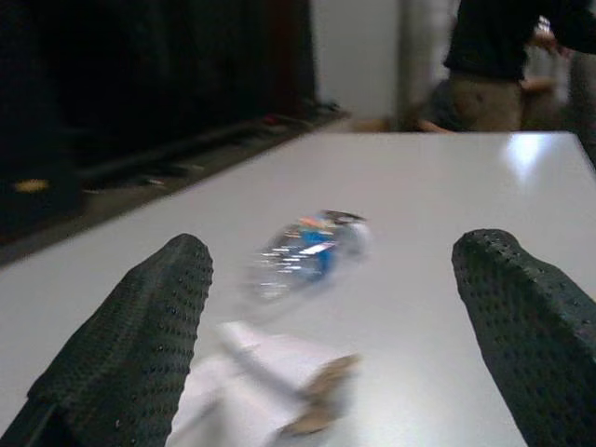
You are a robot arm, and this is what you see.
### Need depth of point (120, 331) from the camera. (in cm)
Approximately 6.1 cm.

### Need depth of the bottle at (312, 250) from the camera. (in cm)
Approximately 38.5 cm.

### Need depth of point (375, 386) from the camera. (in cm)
Approximately 25.8 cm.

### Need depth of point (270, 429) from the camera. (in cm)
Approximately 23.7 cm.

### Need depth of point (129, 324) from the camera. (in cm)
Approximately 6.2 cm.

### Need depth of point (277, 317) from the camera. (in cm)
Approximately 34.0 cm.

